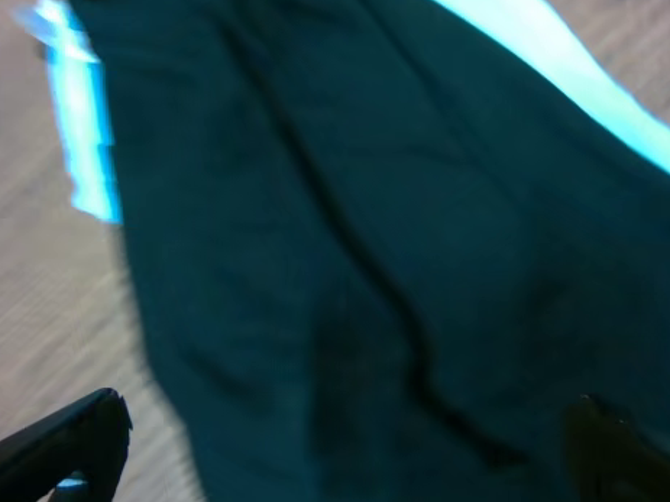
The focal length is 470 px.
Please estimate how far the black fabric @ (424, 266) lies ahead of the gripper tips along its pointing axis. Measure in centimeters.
9.4
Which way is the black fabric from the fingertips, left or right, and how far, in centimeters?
right 3.1
